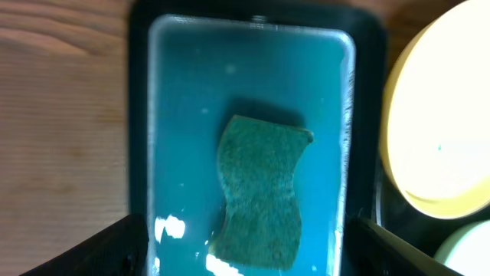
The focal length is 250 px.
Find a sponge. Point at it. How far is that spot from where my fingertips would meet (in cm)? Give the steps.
Where the fingertips would meet: at (244, 226), depth: about 9.5 cm
Sponge: at (263, 188), depth: about 19.5 cm
Ahead = object depth - fingertip depth = 19.5 - 9.5 = 10.0 cm
Right of the fingertips: about 1.4 cm
Down from the fingertips: about 0.5 cm
Straight-line distance = sqrt(ahead^2 + right^2 + down^2) = sqrt(10.0^2 + 1.4^2 + 0.5^2) = 10.1 cm
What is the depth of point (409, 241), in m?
0.243
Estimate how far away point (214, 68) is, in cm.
20.2
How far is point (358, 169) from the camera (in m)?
0.214
